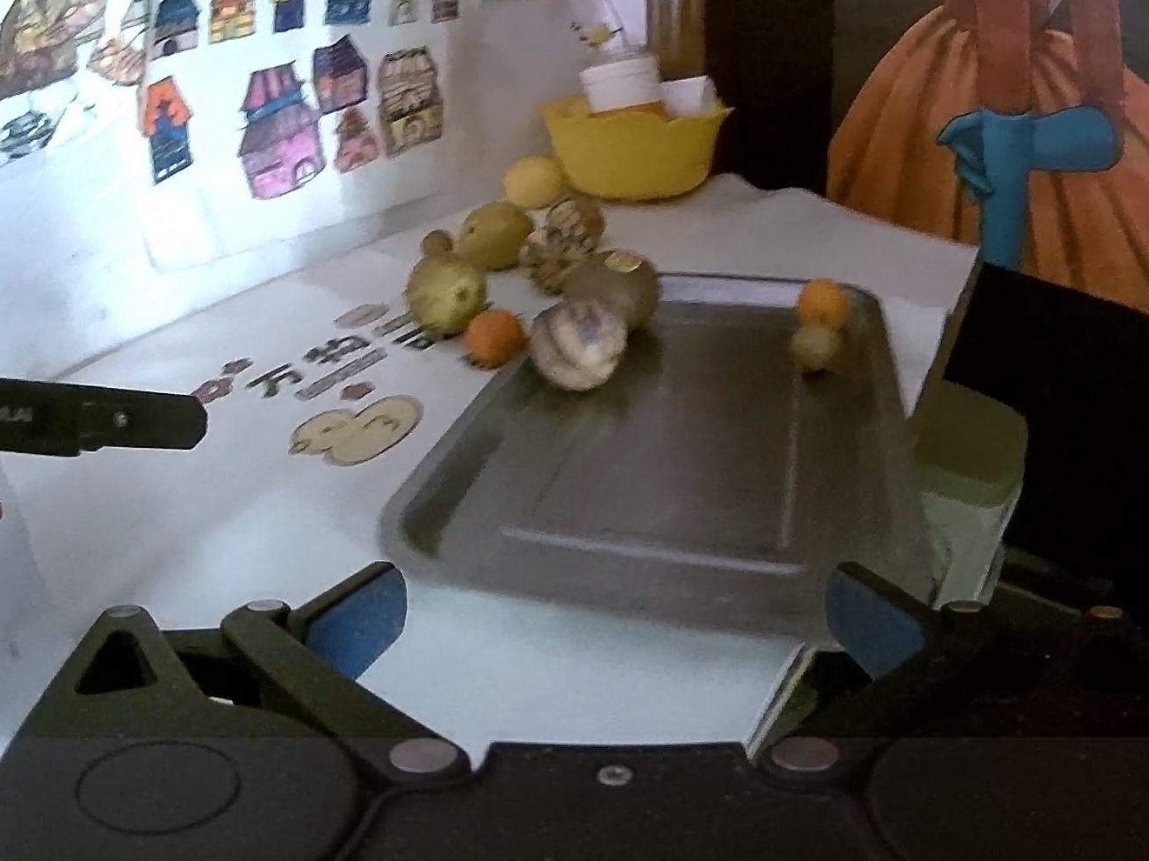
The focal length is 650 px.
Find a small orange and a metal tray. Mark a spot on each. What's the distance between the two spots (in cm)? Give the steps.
Small orange: at (494, 336), depth ≈ 35.9 cm
Metal tray: at (702, 489), depth ≈ 27.0 cm
Offset in the image plane ≈ 12.8 cm
Depth offset = 35.9 - 27.0 = 8.9 cm
Total distance = √(offset in the image plane² + depth offset²) = √(12.8² + 8.9²) = 15.6 cm
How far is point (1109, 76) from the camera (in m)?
0.551
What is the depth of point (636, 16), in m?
0.685
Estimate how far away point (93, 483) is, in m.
0.271
